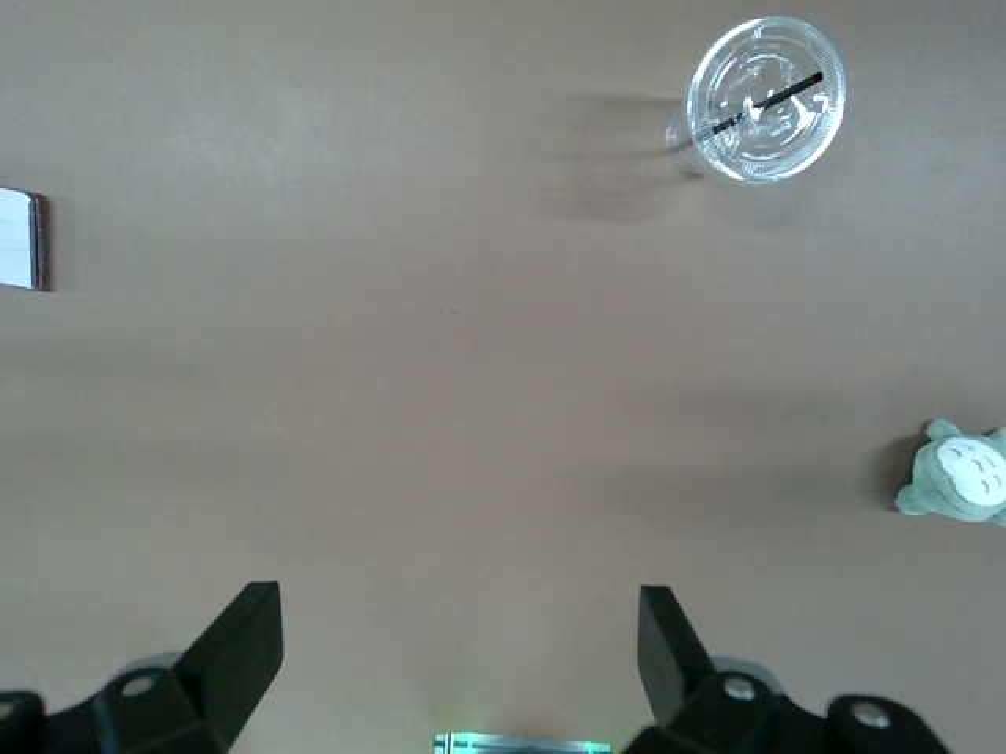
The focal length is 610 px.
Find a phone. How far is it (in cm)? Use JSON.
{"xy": [18, 239], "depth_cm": 53.2}
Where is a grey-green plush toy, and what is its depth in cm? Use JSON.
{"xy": [958, 478], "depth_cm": 52.5}
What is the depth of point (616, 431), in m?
0.583
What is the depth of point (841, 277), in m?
0.545
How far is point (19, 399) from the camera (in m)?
0.588
